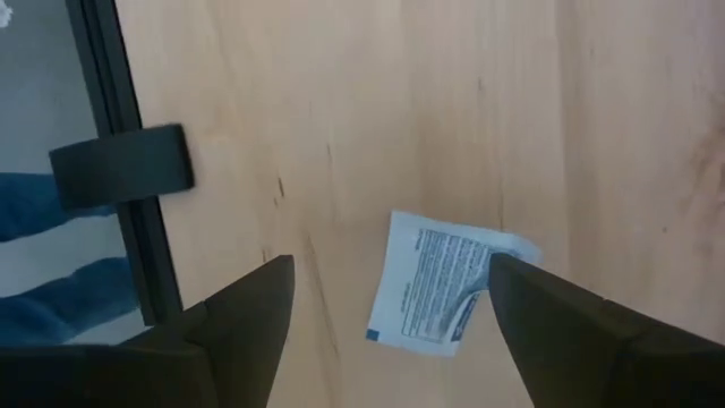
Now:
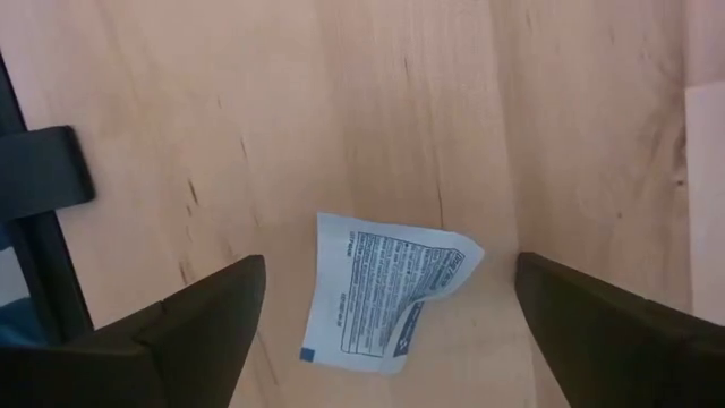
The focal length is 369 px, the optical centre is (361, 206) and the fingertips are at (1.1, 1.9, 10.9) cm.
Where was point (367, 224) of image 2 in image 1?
[435, 223]
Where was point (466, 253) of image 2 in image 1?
[524, 253]
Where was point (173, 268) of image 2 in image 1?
[257, 251]
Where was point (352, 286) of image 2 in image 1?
[417, 276]
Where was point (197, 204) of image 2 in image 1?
[283, 198]
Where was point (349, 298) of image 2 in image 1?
[413, 287]
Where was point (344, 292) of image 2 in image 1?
[410, 282]
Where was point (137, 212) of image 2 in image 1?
[229, 201]
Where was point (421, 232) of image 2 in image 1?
[484, 233]
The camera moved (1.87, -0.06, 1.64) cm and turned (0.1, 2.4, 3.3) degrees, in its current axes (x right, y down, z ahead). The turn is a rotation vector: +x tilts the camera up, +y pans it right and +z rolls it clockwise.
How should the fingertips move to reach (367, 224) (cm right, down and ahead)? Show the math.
Match in image 1: (435, 223)
Lens distortion: small
Without the rotation = (435, 223) rotated by (-0.1, -2.4, -3.3) degrees = (420, 220)
Shift in x = 420 - 367 = 53 px
Pixels from centre = 420 - 361 = 59 px
Depth = (focal length × move right - pixels from centre × move ahead) / shift = (369 × 1.87 - 59 × 1.64) / 53 = (690.03 - 96.76) / 53 = 593.27 / 53 = 11.2 cm
Right of the camera = (x - centre x) × depth / focal length = (367 - 361) × 11.2 / 369 = 0.2 cm
Down from the camera = (y - centre y) × depth / focal length = (224 - 206) × 11.2 / 369 = 0.5 cm
Offset = (right, down, depth) - fingertips = (0.2, 0.5, 11.2) - (1.1, 1.9, 10.9) = (-0.9, -1.4, 0.3) cm
If I closed now, would that point be between the fingertips? maybe
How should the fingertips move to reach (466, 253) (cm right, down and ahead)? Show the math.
Match in image 1: (524, 253)
Lens distortion: small
Without the rotation = (524, 253) rotated by (-0.1, -2.4, -3.3) degrees = (508, 244)
Shift in x = 508 - 466 = 42 px
Pixels from centre = 508 - 361 = 147 px
Depth = (focal length × move right - pixels from centre × move ahead) / shift = (369 × 1.87 - 147 × 1.64) / 42 = (690.03 - 241.08) / 42 = 448.95 / 42 = 10.7 cm
Right of the camera = (x - centre x) × depth / focal length = (466 - 361) × 10.7 / 369 = 3.0 cm
Down from the camera = (y - centre y) × depth / focal length = (253 - 206) × 10.7 / 369 = 1.4 cm
Offset = (right, down, depth) - fingertips = (3.0, 1.4, 10.7) - (1.1, 1.9, 10.9) = (1.9, -0.5, -0.2) cm
If I closed now, would that point be between the fingertips? maybe
